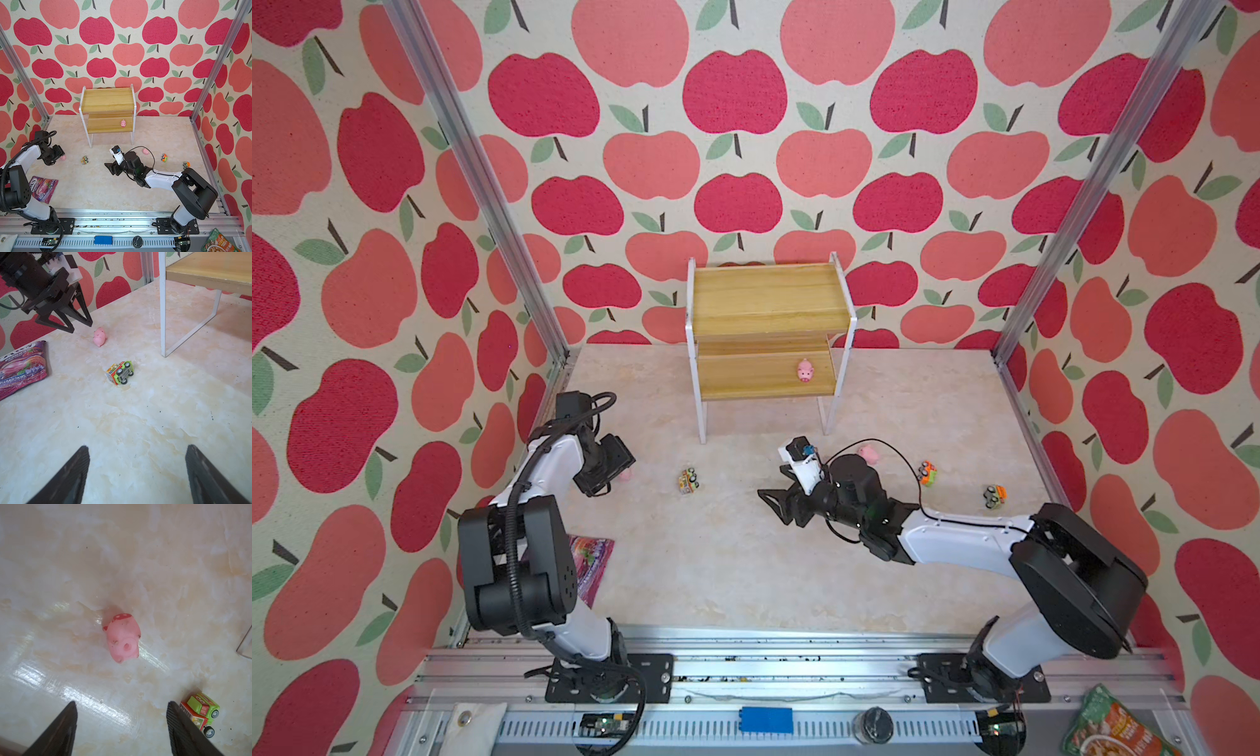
Operator: If I'm looking through this camera, how far away is the purple snack packet seen at <18, 370>? Measure in mm.
Robot: 353 millimetres
Operator: I need to know which of point <126, 385> and point <133, 426> is farther from the camera.
Robot: Point <126, 385>
Operator: Is point <250, 429> farther from the camera than point <8, 455>?
Robot: No
Operator: Range to point <213, 367>? Measure in mm.
Robot: 272 millimetres
Operator: please estimate depth for point <46, 440>
Measure in mm.
Robot: 260 millimetres
